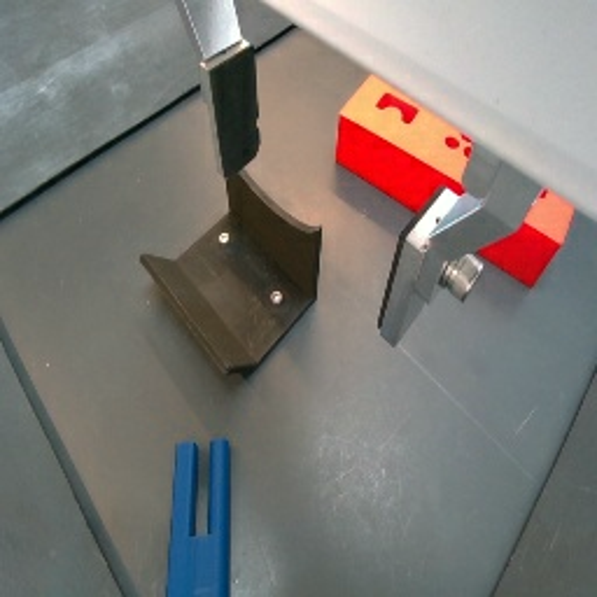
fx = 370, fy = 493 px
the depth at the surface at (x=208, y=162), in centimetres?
42.6
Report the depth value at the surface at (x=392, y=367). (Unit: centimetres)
31.4
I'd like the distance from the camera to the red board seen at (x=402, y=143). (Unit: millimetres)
365
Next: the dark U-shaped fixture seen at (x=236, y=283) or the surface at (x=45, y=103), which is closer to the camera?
dark U-shaped fixture seen at (x=236, y=283)
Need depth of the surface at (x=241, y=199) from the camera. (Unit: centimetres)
35.0
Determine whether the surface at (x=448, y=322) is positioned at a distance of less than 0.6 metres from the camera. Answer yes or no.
Yes.
